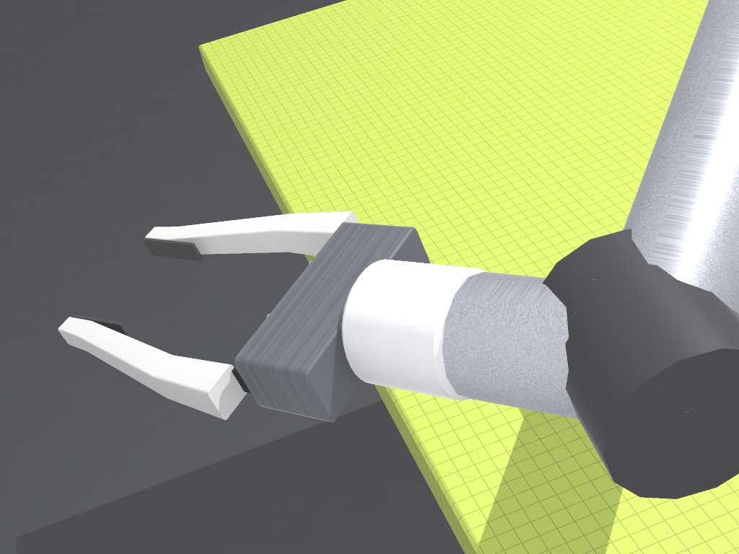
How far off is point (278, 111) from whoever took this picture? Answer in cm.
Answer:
It's about 88.9 cm away.
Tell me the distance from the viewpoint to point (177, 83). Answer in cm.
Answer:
Point (177, 83) sits about 255.4 cm away.
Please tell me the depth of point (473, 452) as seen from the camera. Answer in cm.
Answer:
I'd say 53.6 cm.
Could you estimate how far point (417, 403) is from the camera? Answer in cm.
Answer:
It's 57.3 cm away.
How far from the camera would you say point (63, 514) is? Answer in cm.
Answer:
The camera is 145.1 cm from point (63, 514).
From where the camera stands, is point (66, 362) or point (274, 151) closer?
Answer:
The nearer one is point (274, 151).
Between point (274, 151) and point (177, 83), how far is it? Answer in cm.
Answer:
That's roughly 180.7 cm.
